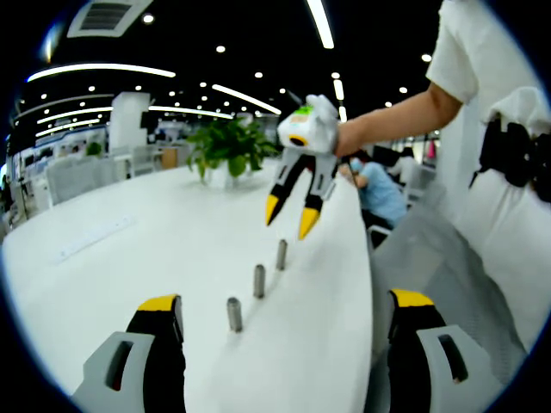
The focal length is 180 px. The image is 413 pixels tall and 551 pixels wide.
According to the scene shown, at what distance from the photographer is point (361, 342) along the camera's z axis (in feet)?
0.572

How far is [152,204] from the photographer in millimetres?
506

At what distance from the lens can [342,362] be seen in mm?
150

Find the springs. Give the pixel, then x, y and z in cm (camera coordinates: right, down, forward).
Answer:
(258, 281), at (-3.1, 9.6, 23.3)

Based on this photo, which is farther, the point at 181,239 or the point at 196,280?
the point at 181,239

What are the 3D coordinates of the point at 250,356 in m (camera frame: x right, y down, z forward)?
(-0.035, 0.164, 0.155)

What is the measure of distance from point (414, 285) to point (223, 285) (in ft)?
1.011

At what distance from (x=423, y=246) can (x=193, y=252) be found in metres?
0.429

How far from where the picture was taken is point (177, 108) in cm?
463.0

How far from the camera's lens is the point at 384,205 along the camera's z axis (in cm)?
109.0

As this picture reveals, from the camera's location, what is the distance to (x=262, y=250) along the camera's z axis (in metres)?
0.364

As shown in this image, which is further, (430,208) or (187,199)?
(187,199)

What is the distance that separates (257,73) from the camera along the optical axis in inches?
144.03

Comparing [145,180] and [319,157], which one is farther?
[145,180]

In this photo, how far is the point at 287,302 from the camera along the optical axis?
244 mm

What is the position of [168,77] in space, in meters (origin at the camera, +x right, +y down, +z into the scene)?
(-3.116, -3.678, 3.276)

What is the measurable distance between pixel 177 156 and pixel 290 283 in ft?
14.698

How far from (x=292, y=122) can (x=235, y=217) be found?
13.27 inches
